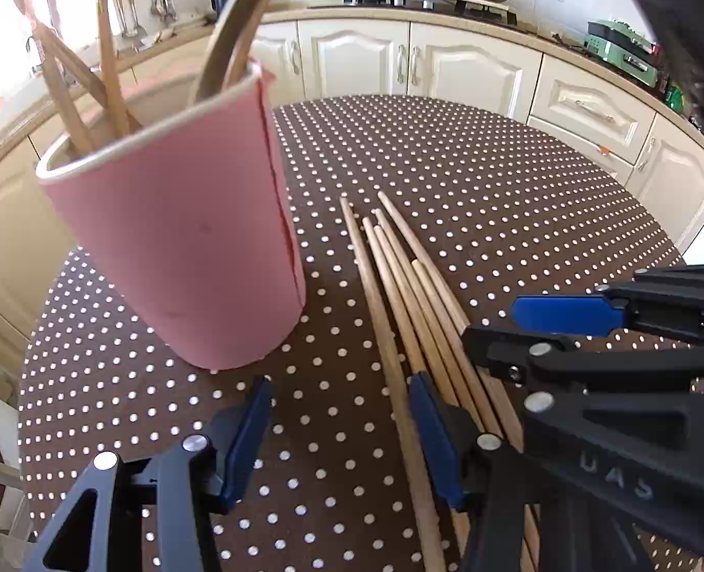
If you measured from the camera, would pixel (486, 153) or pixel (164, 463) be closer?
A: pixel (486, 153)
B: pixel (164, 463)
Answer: B
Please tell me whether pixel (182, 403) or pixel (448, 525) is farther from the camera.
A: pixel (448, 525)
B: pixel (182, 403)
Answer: B
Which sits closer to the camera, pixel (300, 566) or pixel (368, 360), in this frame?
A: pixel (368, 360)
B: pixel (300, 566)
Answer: B
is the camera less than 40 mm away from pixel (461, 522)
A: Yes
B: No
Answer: B
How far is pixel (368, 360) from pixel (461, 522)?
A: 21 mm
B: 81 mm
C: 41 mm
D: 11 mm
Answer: B
